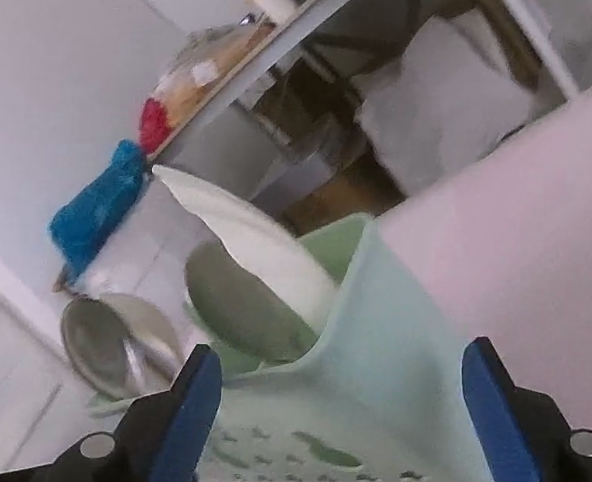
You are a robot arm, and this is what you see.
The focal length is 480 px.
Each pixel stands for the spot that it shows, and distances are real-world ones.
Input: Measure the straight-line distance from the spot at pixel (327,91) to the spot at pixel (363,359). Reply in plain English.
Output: Just about 7.0ft.
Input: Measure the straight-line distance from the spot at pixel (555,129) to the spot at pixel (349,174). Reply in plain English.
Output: Just about 3.5ft.
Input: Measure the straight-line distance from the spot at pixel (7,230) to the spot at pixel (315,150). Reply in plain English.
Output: Just about 3.8ft.
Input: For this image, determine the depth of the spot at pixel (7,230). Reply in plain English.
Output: Around 5.1ft.
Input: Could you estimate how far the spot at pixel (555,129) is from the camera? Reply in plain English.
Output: 1.2ft, roughly.
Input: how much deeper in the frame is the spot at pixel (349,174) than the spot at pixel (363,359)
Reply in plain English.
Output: The spot at pixel (349,174) sits 4.3ft further back.
